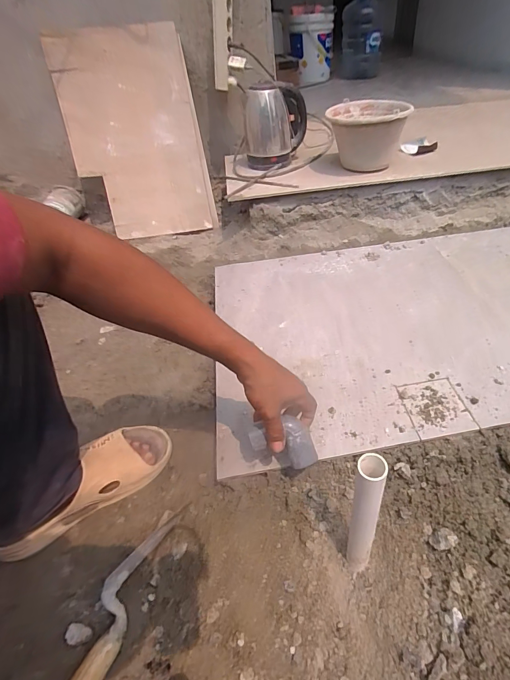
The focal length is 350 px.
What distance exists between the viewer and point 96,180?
1.212 m

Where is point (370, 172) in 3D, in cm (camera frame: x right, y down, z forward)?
(37.5, -52.1, 105.4)

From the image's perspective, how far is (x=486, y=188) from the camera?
105.8cm

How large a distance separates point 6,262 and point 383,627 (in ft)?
1.805

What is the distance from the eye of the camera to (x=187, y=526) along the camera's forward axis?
523 mm

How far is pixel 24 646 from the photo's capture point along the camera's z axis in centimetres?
47.0

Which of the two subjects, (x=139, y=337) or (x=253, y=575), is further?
(x=139, y=337)

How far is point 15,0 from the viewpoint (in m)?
1.029

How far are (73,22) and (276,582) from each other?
150.0 cm

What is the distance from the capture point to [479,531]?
1.398 feet

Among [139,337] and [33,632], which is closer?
[33,632]

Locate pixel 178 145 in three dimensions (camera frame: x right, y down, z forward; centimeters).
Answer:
(-22.6, -62.8, 119.2)

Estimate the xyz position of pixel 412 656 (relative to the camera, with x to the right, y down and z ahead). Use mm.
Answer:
(186, 367, 377)

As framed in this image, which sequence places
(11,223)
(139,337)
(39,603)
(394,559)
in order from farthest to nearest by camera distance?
(139,337) → (39,603) → (394,559) → (11,223)

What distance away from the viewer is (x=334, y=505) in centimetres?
51.1

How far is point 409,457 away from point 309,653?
27.7 cm

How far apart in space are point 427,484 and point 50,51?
1403mm

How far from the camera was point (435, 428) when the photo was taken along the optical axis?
0.522 metres

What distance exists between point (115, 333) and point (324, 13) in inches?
94.34

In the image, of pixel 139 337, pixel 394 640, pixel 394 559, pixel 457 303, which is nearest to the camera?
pixel 394 640

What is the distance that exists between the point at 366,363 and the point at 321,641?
16.45 inches

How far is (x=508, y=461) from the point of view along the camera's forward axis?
18.57 inches

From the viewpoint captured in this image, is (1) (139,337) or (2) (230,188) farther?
(2) (230,188)
